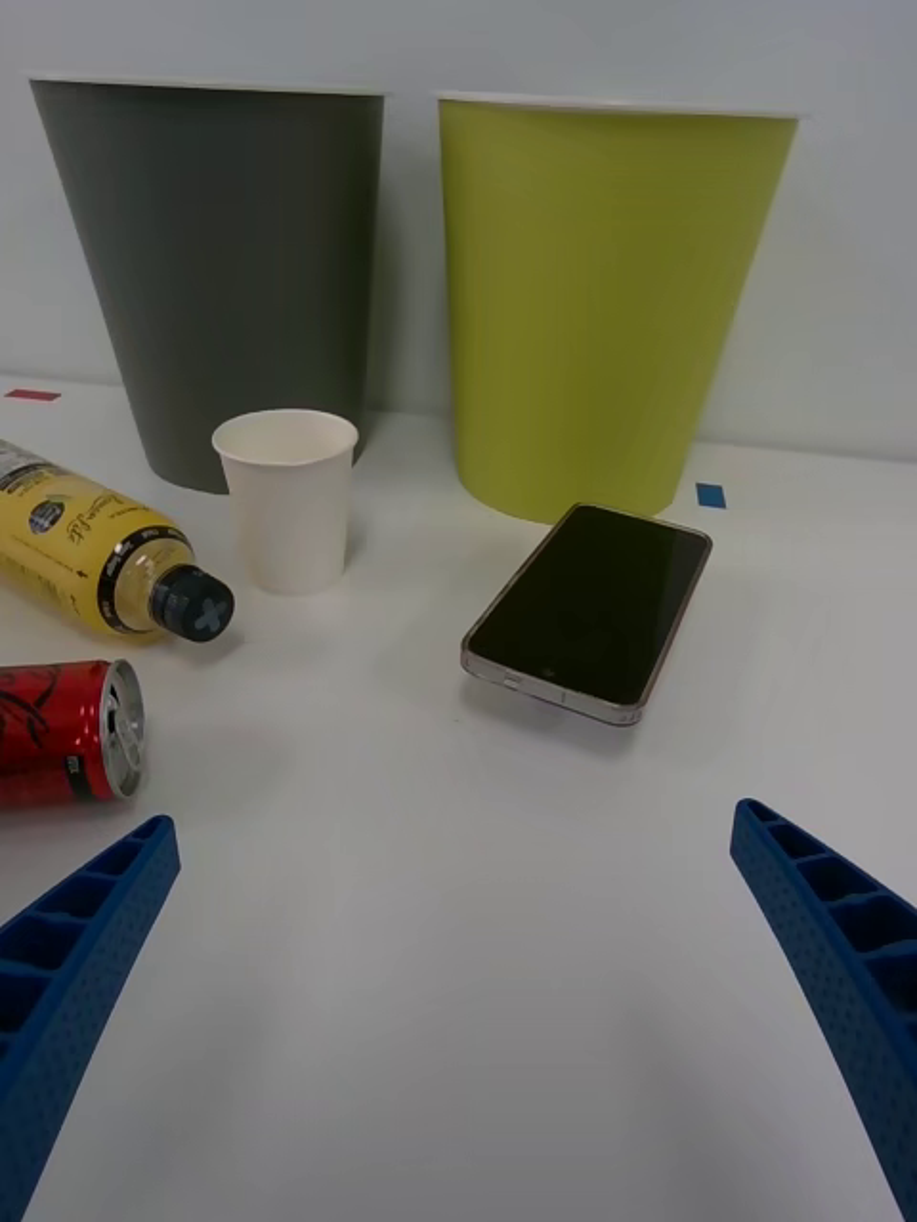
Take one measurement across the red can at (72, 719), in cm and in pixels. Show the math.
True size ≈ 5.0 cm
Edges: (72, 663), (72, 799)
Apparent size = 799 − 663 = 136 px
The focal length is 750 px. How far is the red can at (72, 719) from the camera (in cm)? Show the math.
Depth = focal length × true size ÷ apparent size = 750 × 5.0 ÷ 136 = 27.6 cm
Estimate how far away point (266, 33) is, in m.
0.50
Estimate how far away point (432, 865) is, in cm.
27.0
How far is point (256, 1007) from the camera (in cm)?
22.5
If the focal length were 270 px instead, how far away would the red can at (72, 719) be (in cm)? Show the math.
Depth = focal length × true size ÷ apparent size = 270 × 5.0 ÷ 136 = 9.9 cm
